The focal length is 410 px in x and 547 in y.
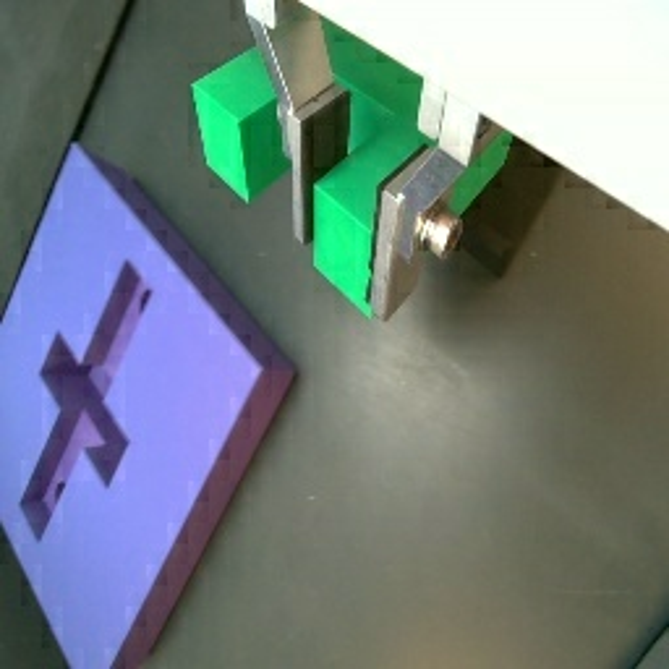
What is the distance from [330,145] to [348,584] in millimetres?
223

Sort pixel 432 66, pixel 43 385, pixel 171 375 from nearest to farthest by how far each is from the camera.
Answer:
pixel 432 66 → pixel 171 375 → pixel 43 385

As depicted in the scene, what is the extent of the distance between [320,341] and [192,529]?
0.442ft

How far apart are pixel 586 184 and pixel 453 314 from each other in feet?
0.313

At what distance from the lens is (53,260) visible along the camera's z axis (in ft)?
1.096

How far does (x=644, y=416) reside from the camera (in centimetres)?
22.3

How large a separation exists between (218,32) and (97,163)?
132 mm

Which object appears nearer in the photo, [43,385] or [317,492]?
[317,492]

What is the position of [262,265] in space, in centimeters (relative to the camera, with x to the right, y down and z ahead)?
(-5.0, -4.2, 32.1)

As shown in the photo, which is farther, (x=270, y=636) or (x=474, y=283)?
(x=270, y=636)

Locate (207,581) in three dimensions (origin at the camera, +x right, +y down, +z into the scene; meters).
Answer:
(-0.095, 0.146, 0.324)

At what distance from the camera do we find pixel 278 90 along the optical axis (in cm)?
13.4

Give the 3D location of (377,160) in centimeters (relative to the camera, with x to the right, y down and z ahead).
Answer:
(2.0, -5.1, 15.7)

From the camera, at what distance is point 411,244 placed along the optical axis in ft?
0.385

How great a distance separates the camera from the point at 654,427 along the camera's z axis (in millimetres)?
221

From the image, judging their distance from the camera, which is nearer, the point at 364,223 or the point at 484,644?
the point at 364,223

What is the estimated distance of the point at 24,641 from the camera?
1.203ft

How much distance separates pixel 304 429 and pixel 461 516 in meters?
0.115

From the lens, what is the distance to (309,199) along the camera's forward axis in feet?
0.510

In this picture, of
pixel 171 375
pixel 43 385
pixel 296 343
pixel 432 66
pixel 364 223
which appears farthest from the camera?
pixel 43 385

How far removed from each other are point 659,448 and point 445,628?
145 millimetres

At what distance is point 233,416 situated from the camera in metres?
0.260

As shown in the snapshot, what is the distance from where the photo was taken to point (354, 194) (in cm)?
14.7
